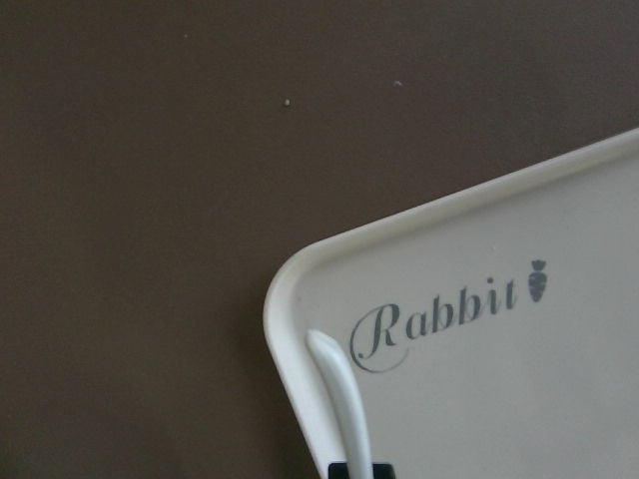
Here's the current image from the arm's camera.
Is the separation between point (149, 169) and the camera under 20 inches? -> Yes
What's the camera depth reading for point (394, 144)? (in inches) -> 7.5 inches
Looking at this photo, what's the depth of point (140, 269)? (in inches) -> 8.4 inches
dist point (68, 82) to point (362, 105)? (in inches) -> 5.3 inches
